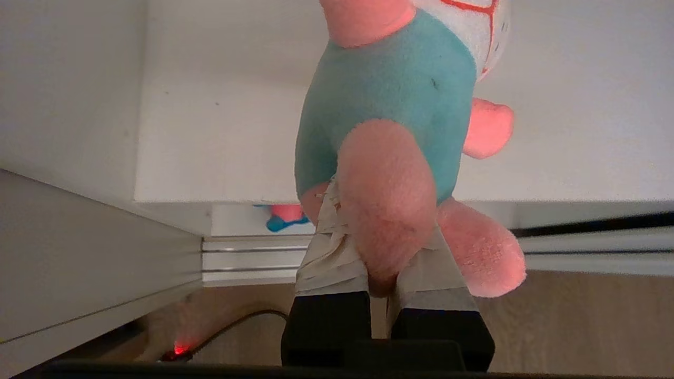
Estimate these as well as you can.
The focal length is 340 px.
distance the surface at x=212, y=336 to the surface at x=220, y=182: 58.6cm
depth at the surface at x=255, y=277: 75.0cm
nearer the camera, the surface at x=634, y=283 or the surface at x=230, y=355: the surface at x=230, y=355
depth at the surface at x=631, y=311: 101.1cm
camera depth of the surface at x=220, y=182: 30.5cm
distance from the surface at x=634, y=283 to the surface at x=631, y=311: 8.7cm
